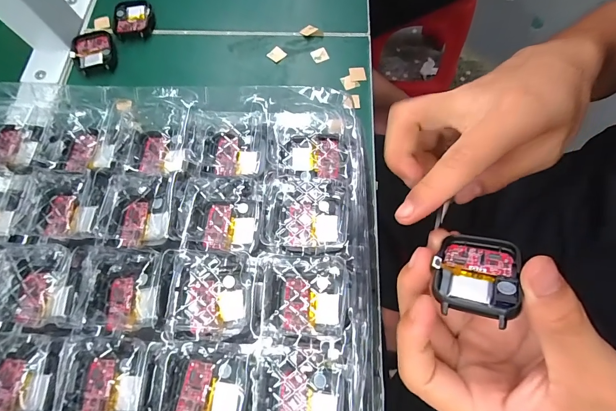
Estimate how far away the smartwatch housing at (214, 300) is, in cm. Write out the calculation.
Opposite edges: (209, 252), (209, 340)
Real size ≈ 5.3 cm
Size in pixels = 340 − 252 = 88 px
Focal length ≈ 330 px
Distance = focal length × real size ÷ size in pixels = 330 × 5.3 ÷ 88 = 19.9 cm
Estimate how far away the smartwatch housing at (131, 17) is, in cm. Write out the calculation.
Opposite edges: (113, 19), (155, 19)
Real size ≈ 4.4 cm
Size in pixels = 155 − 113 = 42 px
Distance = focal length × real size ÷ size in pixels = 330 × 4.4 ÷ 42 = 34.6 cm
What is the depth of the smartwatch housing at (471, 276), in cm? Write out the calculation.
Opposite edges: (500, 240), (500, 329)
Real size ≈ 4.3 cm
Size in pixels = 329 − 240 = 89 px
Distance = focal length × real size ÷ size in pixels = 330 × 4.3 ÷ 89 = 15.9 cm
